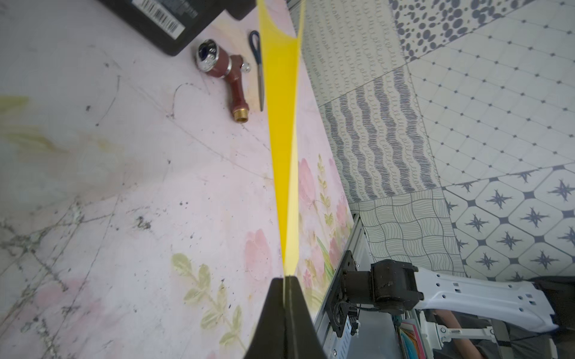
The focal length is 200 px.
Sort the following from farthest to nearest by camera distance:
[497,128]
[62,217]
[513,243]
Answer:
[513,243]
[497,128]
[62,217]

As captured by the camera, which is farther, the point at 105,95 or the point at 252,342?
the point at 105,95

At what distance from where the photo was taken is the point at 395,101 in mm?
619

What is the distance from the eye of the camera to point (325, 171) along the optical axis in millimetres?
579

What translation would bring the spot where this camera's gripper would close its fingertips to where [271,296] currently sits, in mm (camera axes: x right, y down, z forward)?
(-5, -5, -15)

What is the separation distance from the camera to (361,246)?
677 mm

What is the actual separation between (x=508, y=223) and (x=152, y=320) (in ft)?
2.706

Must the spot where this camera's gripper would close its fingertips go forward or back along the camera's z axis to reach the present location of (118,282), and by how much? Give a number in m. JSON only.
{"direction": "forward", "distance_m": 0.065}

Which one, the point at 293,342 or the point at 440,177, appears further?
the point at 440,177

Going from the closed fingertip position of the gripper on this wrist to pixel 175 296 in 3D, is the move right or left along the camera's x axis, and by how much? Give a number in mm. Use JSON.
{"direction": "left", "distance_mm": 102}

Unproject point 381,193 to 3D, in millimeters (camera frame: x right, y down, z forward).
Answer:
(340, 61, 703)

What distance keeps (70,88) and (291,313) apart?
0.229 meters

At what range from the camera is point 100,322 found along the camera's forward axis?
5.77 inches

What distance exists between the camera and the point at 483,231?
0.585 m

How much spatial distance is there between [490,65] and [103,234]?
0.799 metres

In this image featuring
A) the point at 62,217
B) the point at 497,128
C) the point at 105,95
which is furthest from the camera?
the point at 497,128

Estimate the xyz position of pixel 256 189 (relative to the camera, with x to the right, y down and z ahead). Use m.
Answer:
(-0.043, 0.022, 0.318)

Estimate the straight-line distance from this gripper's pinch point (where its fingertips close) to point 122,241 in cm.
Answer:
15.3

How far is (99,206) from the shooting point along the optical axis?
0.530 feet

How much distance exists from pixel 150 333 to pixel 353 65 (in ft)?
2.456

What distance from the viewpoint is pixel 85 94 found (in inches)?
6.74

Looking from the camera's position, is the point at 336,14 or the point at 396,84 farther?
the point at 336,14

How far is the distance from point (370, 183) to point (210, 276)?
0.630 metres

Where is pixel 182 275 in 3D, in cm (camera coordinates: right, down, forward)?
(-10.0, 9.3, 19.9)

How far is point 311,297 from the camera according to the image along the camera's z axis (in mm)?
371

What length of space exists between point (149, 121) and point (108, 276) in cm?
13.7

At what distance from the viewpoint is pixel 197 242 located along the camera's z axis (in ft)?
0.724
